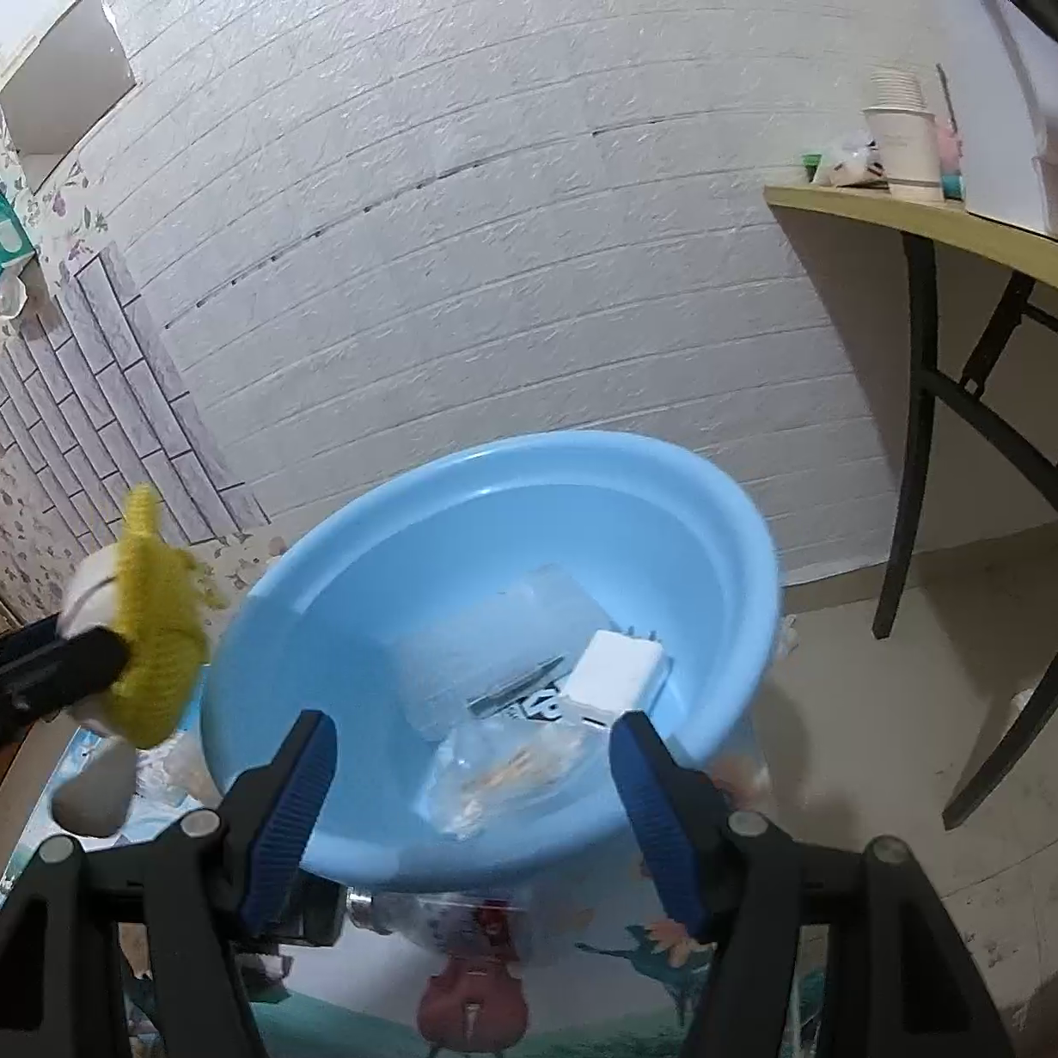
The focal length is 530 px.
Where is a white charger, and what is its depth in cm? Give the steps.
Position in the image: (620, 673)
Opposite edges: (588, 725), (640, 638)
Size in the image = sqrt((640 - 588)^2 + (725 - 638)^2) = 101 px
Real size: about 4.8 cm
Distance from the camera = focal length * real size / size in the image = 530 * 4.8 / 101 = 25.2 cm
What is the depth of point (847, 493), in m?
0.691
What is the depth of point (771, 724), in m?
0.742
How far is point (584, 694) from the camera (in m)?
0.233
